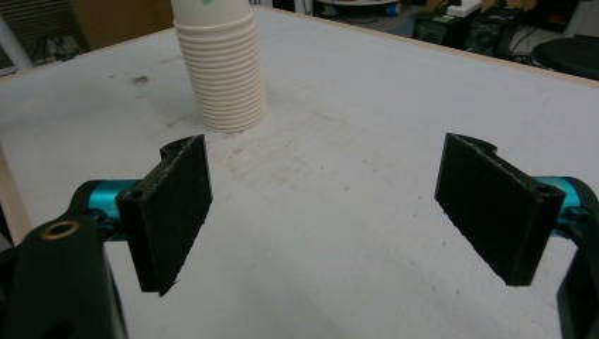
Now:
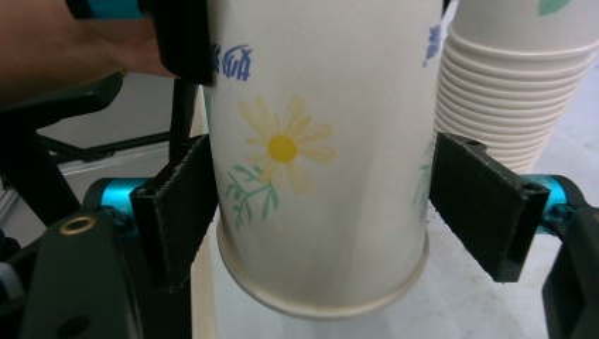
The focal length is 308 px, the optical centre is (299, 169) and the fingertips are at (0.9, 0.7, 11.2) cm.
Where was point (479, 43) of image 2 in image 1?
[194, 25]
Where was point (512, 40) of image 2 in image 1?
[206, 20]
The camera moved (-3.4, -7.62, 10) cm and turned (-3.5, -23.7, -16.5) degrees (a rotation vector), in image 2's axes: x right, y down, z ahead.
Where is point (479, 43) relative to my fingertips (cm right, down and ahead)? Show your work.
Same point in image 1: (194, 25)
Lens distortion: small
Without the rotation = (194, 25) rotated by (3.5, 23.7, 16.5) degrees = (370, -1)
Parallax in x = 370 - 479 = -109 px
Pixels from centre = 370 - 299 = 71 px
Depth = (focal length * move right - pixels from centre * move ahead) / parallax = (308 * (-3.4) - 71 * 10) / (-109) = (-1047.2 - 710) / (-109) = -1757.2 / (-109) = 16.1 cm
Right of the camera = (x - centre x) * depth / focal length = (479 - 299) * 16.1 / 308 = 9.4 cm
Down from the camera = (y - centre y) * depth / focal length = (43 - 169) * 16.1 / 308 = -6.6 cm
From the fingertips = (right, down, depth) - fingertips = (9.4, -6.6, 16.1) - (0.9, 0.7, 11.2) = (8.5, -7.3, 4.9) cm
Would the fingertips close on that exact spot? no
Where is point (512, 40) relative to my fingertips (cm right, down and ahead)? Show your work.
Same point in image 1: (206, 20)
Lens distortion: small
Without the rotation = (206, 20) rotated by (3.5, 23.7, 16.5) degrees = (384, -5)
Parallax in x = 384 - 512 = -128 px
Pixels from centre = 384 - 299 = 85 px
Depth = (focal length * move right - pixels from centre * move ahead) / parallax = (308 * (-3.4) - 85 * 10) / (-128) = (-1047.2 - 850) / (-128) = -1897.2 / (-128) = 14.8 cm
Right of the camera = (x - centre x) * depth / focal length = (512 - 299) * 14.8 / 308 = 10.2 cm
Down from the camera = (y - centre y) * depth / focal length = (40 - 169) * 14.8 / 308 = -6.2 cm
From the fingertips = (right, down, depth) - fingertips = (10.2, -6.2, 14.8) - (0.9, 0.7, 11.2) = (9.3, -6.9, 3.6) cm
Would the fingertips close on that exact spot? no
